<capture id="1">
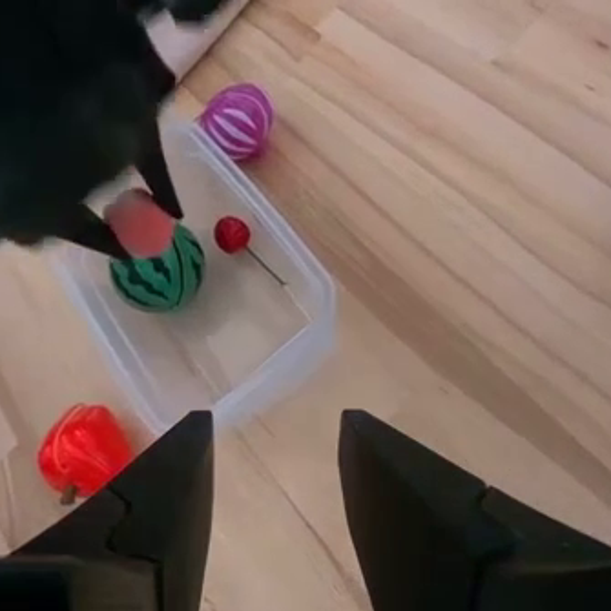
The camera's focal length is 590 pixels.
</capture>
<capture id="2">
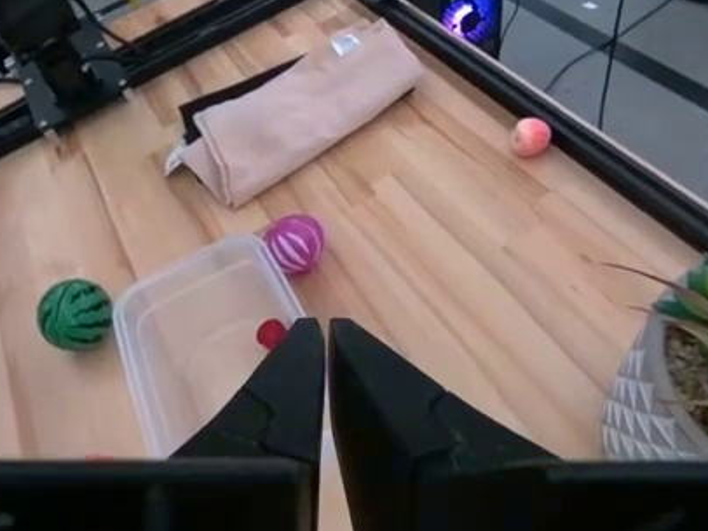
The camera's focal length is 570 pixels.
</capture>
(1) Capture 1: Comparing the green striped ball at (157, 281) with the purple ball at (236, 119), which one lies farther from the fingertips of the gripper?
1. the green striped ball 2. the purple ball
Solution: 2
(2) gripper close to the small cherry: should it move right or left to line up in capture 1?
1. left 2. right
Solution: 1
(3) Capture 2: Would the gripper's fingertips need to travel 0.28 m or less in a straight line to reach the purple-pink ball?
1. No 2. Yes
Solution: 1
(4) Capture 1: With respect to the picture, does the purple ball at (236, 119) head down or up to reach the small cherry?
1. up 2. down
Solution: 2
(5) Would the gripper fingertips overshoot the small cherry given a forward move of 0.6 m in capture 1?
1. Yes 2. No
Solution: 1
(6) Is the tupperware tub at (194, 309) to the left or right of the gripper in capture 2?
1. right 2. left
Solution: 2
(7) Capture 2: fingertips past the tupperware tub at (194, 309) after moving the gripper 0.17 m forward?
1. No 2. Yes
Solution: 1
